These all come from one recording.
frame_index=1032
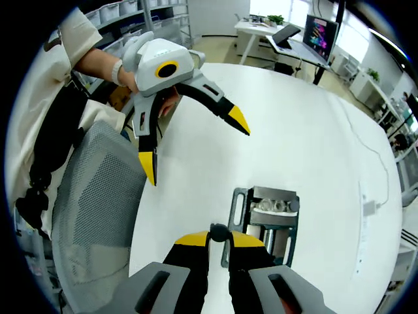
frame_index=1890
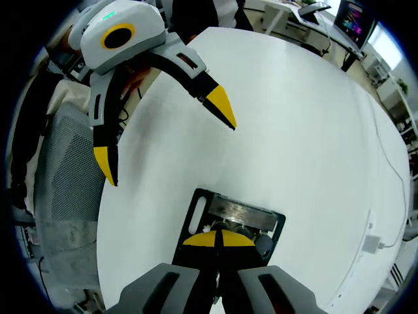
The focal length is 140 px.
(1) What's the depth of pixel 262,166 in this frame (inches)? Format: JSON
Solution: {"estimate_in": 7.5}
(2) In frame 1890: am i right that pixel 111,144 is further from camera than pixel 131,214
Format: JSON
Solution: {"estimate": false}
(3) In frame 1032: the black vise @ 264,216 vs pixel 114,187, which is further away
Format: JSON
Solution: {"estimate": "pixel 114,187"}
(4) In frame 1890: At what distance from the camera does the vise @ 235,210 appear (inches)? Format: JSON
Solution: {"estimate_in": 5.5}
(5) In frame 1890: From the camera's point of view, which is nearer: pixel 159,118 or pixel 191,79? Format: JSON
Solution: {"estimate": "pixel 191,79"}
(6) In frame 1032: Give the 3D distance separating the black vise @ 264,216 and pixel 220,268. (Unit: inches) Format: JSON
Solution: {"estimate_in": 4.7}
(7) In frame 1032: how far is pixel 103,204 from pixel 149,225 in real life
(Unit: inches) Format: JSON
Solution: {"estimate_in": 4.3}
